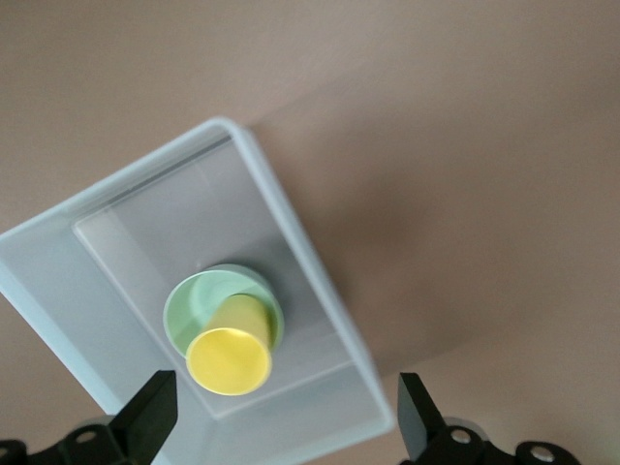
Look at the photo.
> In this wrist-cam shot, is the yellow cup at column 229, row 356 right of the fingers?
no
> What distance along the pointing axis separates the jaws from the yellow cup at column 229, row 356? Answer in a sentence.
To be level with the yellow cup at column 229, row 356, the gripper must still advance 134 mm.
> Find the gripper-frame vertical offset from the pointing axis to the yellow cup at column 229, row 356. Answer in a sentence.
For the arm to point straight at the yellow cup at column 229, row 356, its up/down shift in gripper coordinates is 46 mm down.
